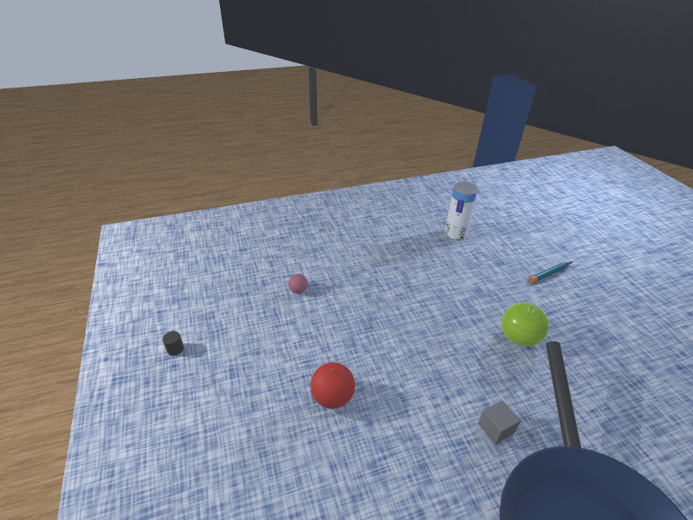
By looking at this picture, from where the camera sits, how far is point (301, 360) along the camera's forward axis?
763 mm

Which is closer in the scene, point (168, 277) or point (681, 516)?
point (681, 516)

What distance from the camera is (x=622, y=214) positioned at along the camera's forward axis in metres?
1.140

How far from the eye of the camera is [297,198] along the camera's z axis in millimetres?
1167

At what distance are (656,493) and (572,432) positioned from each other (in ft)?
0.370

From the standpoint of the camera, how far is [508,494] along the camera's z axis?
56.3cm

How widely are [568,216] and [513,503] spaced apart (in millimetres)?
790

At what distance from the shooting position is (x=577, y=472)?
60.8 cm

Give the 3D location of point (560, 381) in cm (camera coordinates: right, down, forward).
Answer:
(32.8, 18.6, 66.7)

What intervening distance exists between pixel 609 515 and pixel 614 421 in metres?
0.155

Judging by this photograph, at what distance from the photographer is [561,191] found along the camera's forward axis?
4.006 feet

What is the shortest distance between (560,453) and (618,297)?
43.9cm

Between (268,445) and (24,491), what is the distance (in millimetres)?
1273

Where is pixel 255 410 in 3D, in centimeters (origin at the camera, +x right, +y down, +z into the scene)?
(-14.4, 23.7, 68.7)

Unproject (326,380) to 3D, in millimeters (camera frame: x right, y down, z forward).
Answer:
(-31, 181, 659)

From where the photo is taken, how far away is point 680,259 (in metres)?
1.001

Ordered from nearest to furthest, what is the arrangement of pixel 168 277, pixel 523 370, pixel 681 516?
1. pixel 681 516
2. pixel 523 370
3. pixel 168 277

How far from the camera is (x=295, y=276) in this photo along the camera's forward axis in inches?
34.20

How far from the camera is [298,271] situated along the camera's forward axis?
3.084ft

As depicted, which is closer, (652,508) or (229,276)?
(652,508)

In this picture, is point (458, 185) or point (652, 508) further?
point (458, 185)

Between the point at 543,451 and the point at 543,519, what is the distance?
0.083 metres

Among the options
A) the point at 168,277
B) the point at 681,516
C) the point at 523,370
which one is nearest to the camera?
the point at 681,516
